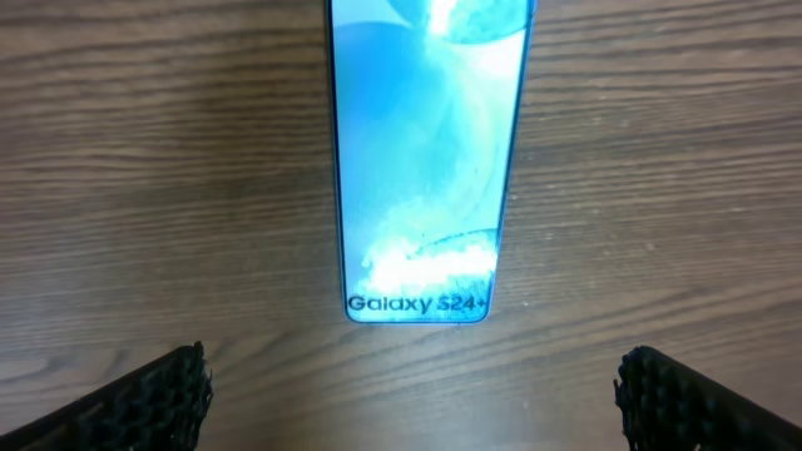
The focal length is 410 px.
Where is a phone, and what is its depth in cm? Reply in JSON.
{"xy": [427, 62], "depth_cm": 15.4}
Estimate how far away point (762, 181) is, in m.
0.19
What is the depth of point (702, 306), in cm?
22.6
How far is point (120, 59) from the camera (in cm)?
15.7
